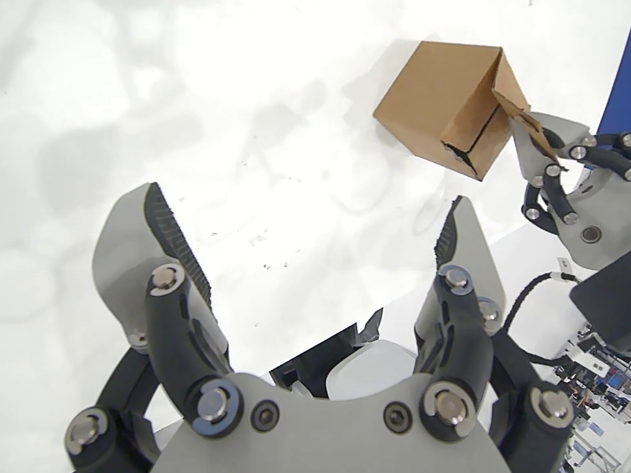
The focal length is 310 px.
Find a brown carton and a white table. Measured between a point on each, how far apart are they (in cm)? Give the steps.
Brown carton: at (440, 109), depth ≈ 23.6 cm
White table: at (185, 11), depth ≈ 18.3 cm
Offset in the image plane ≈ 17.7 cm
Depth offset = 23.6 − 18.3 = 5.3 cm
Straight-line distance = √(offset in the image plane² + depth offset²) = √(17.7² + 5.3²) = 18.5 cm
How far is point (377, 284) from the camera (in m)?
0.408
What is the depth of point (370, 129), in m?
0.293
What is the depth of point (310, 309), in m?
0.362
